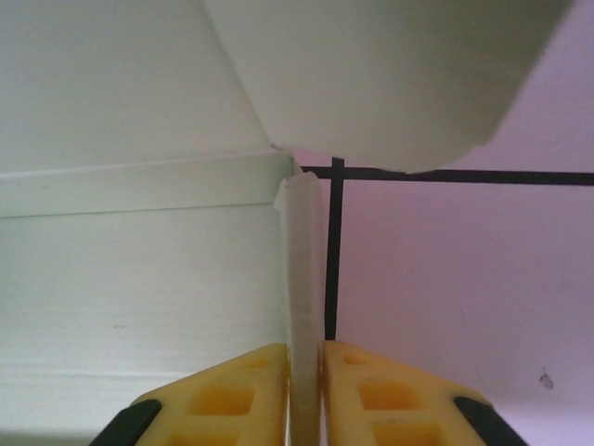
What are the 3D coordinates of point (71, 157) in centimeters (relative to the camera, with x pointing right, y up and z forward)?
(-8.6, 2.6, 13.9)

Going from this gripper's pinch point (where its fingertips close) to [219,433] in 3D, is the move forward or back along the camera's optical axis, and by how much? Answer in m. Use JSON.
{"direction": "back", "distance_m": 0.035}

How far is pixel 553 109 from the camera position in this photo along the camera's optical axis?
4.26 inches

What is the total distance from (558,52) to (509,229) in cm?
5.5

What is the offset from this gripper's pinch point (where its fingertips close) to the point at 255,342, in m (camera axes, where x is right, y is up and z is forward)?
(-0.016, -0.004, 0.029)

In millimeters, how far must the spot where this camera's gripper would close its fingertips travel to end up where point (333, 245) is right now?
38

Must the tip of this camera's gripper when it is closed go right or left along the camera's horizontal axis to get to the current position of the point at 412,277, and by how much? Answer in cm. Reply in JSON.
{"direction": "right", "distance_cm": 3.3}

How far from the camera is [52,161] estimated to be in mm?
140

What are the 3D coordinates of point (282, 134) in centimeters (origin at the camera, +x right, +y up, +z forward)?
(-0.5, 3.2, 12.5)

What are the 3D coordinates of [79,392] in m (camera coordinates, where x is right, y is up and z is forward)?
(-0.080, -0.061, 0.134)

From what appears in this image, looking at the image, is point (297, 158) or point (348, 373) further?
point (297, 158)

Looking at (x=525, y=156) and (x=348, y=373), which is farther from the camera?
(x=525, y=156)

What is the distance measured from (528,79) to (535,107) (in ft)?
0.03

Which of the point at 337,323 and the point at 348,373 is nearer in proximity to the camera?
the point at 348,373

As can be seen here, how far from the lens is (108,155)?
5.34 inches

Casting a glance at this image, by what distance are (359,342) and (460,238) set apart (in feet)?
0.14

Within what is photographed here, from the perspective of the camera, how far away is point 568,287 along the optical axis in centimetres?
10.5

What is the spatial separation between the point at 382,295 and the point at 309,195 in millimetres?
39

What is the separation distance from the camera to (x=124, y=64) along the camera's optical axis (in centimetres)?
13.6

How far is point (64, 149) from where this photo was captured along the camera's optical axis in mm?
140

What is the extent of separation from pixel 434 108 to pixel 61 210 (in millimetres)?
140

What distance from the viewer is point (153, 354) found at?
0.425 feet

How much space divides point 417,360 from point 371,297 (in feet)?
0.08

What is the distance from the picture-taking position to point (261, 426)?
0.06m

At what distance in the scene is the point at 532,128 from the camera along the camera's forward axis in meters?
0.11
